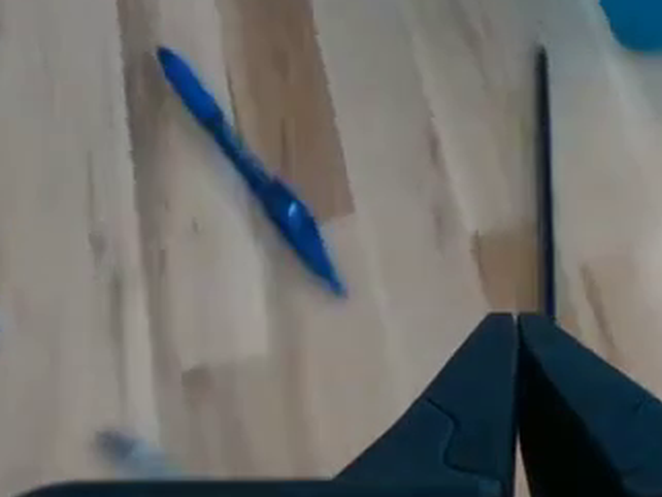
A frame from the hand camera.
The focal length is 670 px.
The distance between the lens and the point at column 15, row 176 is 11.7 inches.
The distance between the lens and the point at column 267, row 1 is 12.7 inches.
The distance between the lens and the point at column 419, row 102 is 11.9 inches.
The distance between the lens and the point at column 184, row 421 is 10.3 inches.
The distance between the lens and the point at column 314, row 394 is 10.3 inches.
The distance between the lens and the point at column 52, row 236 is 11.4 inches.
